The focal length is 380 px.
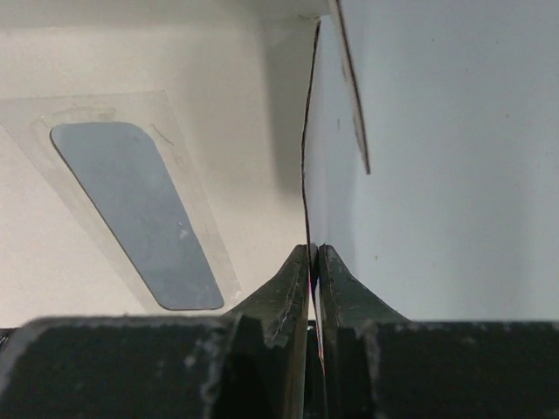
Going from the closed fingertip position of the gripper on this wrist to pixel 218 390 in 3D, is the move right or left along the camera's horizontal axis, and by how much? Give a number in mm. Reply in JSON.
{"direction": "left", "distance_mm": 19}

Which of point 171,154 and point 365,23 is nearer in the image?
point 171,154

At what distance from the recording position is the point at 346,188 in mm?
332

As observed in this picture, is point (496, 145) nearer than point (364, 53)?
Yes

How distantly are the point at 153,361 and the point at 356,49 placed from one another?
360 millimetres

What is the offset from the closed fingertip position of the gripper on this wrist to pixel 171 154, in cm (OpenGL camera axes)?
(-6.8, 4.6, -4.8)

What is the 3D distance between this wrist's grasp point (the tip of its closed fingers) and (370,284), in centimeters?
19.0

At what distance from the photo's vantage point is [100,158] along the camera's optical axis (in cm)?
20.8

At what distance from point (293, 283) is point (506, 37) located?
1.156 ft

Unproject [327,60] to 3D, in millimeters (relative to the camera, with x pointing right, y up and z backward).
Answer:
(45, 138, -345)

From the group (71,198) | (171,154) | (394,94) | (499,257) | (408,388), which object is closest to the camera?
(408,388)

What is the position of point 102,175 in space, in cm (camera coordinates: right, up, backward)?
(-9.5, 1.8, -21.3)

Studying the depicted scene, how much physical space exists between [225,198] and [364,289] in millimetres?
120

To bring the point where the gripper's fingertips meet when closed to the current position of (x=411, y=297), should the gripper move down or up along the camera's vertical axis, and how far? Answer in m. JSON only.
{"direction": "down", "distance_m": 0.058}

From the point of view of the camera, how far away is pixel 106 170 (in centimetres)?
21.1

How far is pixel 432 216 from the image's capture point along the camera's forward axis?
319mm

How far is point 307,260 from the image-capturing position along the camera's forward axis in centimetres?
13.2

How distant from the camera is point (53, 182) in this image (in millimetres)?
220

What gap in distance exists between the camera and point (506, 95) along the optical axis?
321mm

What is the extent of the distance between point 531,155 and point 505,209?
55 mm

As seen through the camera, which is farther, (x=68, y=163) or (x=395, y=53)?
(x=395, y=53)

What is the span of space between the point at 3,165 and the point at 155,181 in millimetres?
86

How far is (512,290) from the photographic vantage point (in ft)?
0.995

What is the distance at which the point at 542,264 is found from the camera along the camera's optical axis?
0.991 feet

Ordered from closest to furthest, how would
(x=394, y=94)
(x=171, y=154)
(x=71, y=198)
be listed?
1. (x=171, y=154)
2. (x=71, y=198)
3. (x=394, y=94)

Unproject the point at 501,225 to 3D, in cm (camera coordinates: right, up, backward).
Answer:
(19.4, -1.4, -31.0)
